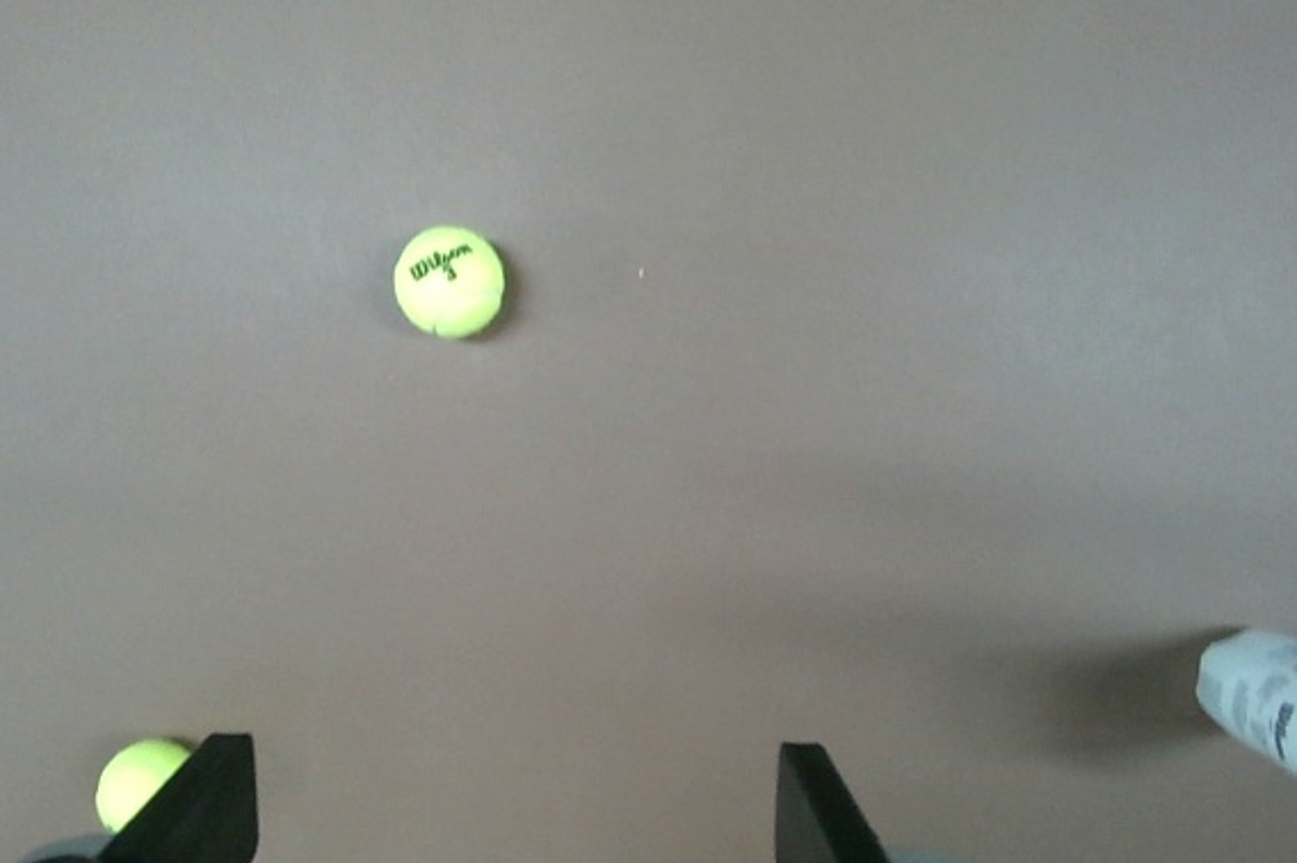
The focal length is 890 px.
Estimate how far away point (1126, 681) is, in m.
0.602
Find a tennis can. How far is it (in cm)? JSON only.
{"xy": [1257, 695], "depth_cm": 53.5}
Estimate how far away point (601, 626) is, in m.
0.619
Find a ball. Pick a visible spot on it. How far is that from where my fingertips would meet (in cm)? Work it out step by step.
Where the fingertips would meet: pixel (517, 791), depth: about 16.4 cm
Ball: pixel (453, 279), depth: about 53.4 cm
Ahead = object depth - fingertip depth = 53.4 - 16.4 = 37.0 cm
Right of the fingertips: about -6.2 cm
Down from the fingertips: about -16.9 cm
Straight-line distance = sqrt(ahead^2 + right^2 + down^2) = sqrt(37.0^2 + (-6.2)^2 + (-16.9)^2) = 41.1 cm
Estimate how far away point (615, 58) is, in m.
0.569
